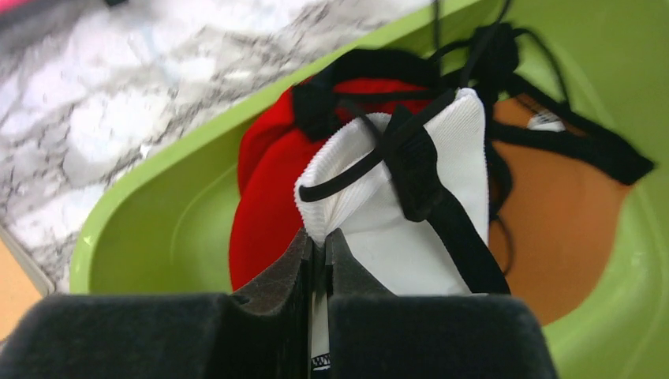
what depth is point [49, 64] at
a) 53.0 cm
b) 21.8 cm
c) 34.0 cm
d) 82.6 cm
b) 21.8 cm
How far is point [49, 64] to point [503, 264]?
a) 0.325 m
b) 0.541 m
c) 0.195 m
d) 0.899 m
a) 0.325 m
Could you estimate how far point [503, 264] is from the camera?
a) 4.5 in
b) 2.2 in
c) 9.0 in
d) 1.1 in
c) 9.0 in
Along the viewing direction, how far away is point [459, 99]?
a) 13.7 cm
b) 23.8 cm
a) 13.7 cm
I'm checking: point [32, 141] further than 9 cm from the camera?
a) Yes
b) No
a) Yes
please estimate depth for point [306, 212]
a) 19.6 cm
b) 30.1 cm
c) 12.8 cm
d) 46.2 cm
c) 12.8 cm
